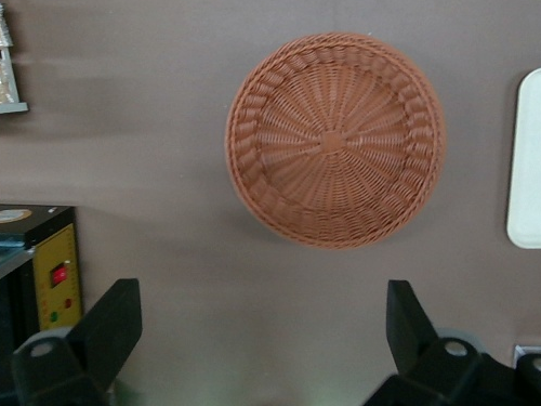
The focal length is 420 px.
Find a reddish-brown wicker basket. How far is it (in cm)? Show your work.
Location: (334, 134)
Opposite edges: (238, 91), (432, 188)
Size in pixels = √((432 − 238)² + (188 − 91)²) = 217 px
Physical size ≈ 28.8 cm
Depth = focal length × physical size ÷ size in pixels = 420 × 28.8 ÷ 217 = 55.7 cm
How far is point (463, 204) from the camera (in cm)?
62.5
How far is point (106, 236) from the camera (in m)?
0.652
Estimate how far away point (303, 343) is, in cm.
67.3
